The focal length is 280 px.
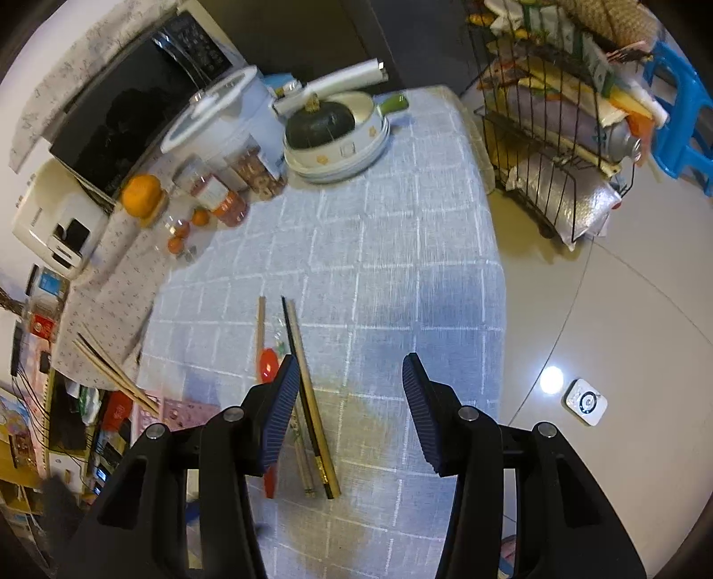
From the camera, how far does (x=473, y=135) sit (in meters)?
0.436

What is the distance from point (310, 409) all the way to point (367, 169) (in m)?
0.332

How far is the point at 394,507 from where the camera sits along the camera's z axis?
0.206 m

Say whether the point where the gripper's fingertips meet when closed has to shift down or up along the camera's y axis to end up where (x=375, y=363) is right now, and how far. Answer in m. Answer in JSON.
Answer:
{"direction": "down", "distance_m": 0.034}

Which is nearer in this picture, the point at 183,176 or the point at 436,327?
the point at 436,327

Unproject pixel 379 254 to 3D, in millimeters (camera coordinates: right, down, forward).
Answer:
(32, -46, 318)

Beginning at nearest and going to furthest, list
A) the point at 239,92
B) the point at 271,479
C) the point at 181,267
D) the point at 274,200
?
the point at 271,479 < the point at 239,92 < the point at 274,200 < the point at 181,267

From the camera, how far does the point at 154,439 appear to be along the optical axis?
0.057m

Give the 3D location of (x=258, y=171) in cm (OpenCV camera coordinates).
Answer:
(-14.8, -19.5, 38.5)

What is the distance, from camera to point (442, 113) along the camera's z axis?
0.367 metres

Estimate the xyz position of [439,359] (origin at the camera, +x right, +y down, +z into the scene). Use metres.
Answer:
(0.085, 0.063, 0.250)

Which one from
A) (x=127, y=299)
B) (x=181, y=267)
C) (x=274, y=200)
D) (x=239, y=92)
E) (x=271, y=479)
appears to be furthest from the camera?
(x=127, y=299)

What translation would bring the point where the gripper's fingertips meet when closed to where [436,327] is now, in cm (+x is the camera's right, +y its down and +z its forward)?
(8.4, -0.4, 13.4)

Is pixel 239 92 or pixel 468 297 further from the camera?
pixel 239 92

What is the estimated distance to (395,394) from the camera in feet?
0.832

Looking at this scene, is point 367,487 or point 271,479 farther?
point 271,479

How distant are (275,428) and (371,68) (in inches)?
18.74

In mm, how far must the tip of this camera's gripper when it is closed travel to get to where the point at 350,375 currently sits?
156

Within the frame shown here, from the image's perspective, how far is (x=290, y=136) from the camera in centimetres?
33.8

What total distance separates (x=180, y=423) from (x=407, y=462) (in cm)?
26.0

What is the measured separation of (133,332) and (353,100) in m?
0.817

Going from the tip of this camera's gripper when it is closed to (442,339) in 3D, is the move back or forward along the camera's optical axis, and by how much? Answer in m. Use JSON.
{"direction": "forward", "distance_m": 0.127}

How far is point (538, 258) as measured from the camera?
479 mm

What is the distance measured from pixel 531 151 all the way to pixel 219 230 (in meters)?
0.599

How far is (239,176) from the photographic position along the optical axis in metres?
0.408

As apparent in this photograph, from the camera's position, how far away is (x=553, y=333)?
41.9cm

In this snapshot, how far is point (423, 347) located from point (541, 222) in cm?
47.0
